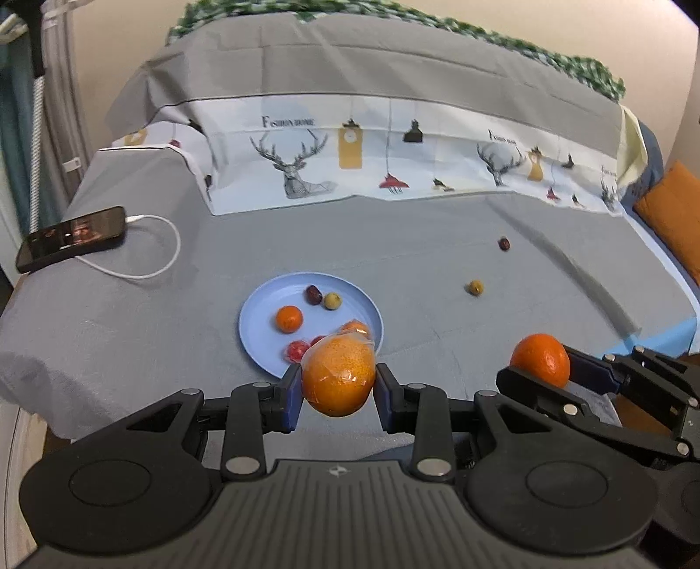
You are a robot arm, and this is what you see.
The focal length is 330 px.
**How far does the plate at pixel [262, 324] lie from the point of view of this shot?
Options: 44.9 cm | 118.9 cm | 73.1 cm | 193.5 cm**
44.9 cm

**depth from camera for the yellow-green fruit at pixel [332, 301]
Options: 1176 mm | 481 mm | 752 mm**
481 mm

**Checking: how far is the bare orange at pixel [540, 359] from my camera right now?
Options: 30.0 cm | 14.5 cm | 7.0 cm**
14.5 cm

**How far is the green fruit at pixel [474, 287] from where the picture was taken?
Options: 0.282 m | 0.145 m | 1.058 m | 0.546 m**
0.546 m

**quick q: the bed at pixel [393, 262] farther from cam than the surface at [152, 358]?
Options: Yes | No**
Yes

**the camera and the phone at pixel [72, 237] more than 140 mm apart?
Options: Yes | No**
Yes

